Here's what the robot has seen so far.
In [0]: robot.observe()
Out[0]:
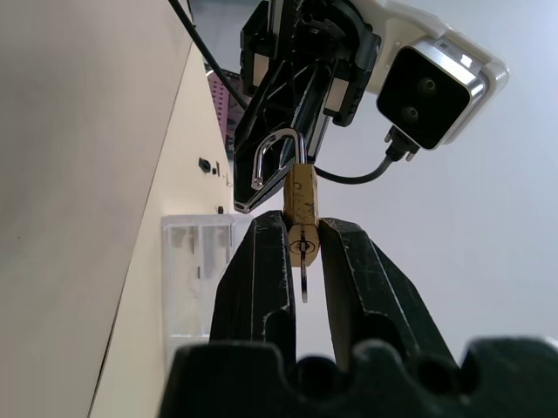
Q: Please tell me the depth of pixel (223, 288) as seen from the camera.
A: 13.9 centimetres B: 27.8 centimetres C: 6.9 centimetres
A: C
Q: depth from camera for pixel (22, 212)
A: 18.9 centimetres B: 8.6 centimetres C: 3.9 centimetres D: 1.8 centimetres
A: A
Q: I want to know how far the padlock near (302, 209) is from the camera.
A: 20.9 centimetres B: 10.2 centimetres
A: B
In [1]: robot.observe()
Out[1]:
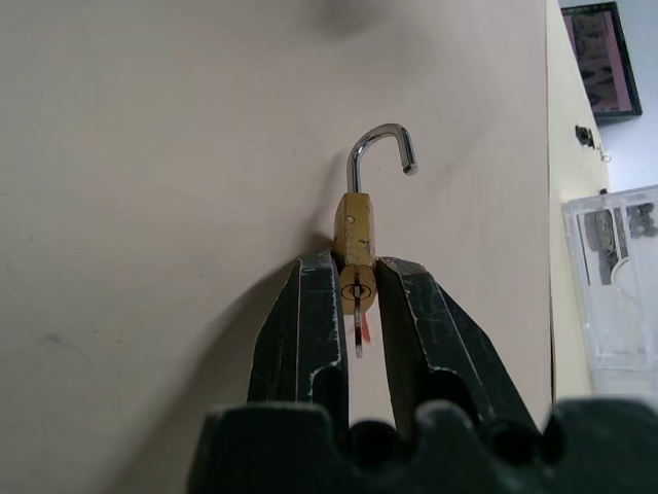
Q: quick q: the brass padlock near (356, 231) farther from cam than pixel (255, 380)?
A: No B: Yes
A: B
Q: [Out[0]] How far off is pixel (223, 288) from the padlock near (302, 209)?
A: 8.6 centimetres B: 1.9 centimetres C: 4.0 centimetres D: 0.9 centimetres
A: C
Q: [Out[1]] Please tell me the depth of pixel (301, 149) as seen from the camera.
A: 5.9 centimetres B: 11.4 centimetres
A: B
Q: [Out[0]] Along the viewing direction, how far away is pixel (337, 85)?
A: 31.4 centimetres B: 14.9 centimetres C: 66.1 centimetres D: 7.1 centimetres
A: B
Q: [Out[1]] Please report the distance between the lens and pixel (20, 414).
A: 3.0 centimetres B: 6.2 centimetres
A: B
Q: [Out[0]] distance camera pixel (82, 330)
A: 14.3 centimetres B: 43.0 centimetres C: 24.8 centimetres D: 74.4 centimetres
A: C
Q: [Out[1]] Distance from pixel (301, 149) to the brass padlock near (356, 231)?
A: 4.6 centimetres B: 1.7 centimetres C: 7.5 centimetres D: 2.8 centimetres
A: D
